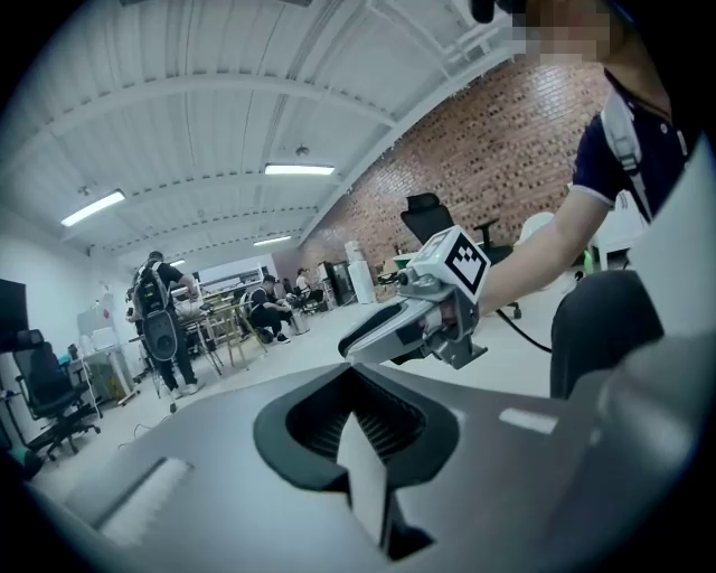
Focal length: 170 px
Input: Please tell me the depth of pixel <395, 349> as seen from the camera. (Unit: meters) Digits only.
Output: 0.16
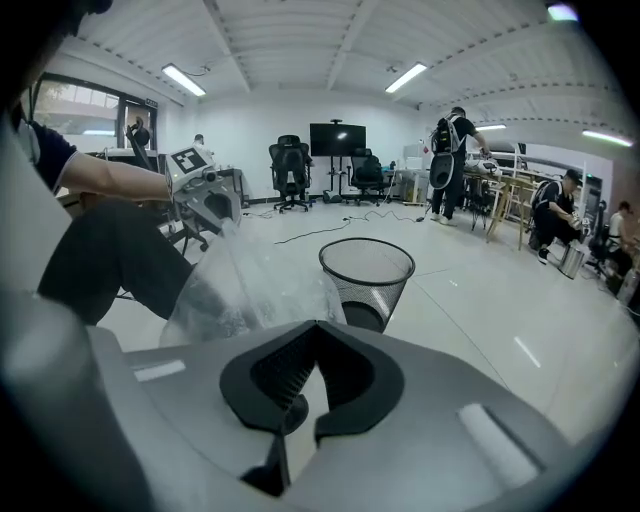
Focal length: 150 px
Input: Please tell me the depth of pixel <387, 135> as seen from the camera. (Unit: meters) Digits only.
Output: 3.14
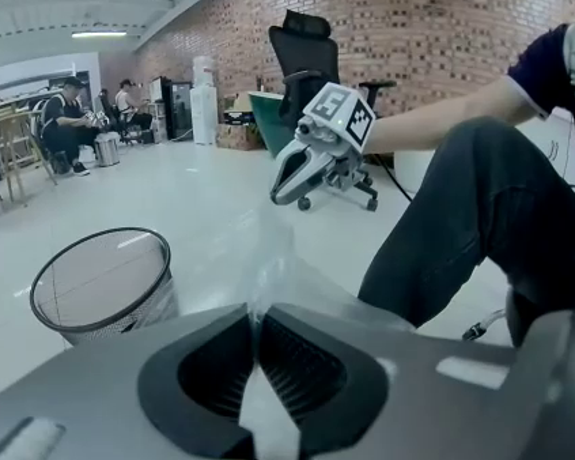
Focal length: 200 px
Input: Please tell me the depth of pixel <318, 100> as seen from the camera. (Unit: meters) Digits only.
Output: 0.28
